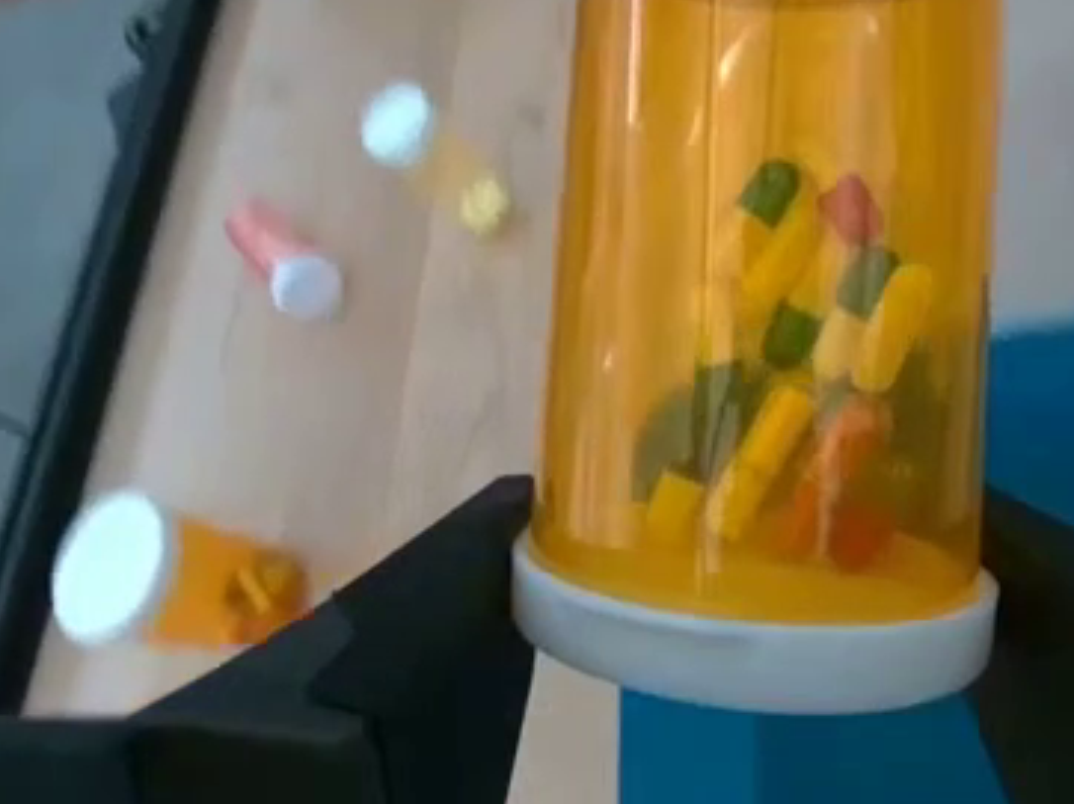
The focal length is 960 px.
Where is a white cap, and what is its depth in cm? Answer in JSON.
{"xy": [117, 559], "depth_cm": 28.7}
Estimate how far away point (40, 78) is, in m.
2.273
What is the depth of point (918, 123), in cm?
8.0
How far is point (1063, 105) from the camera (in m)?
0.296
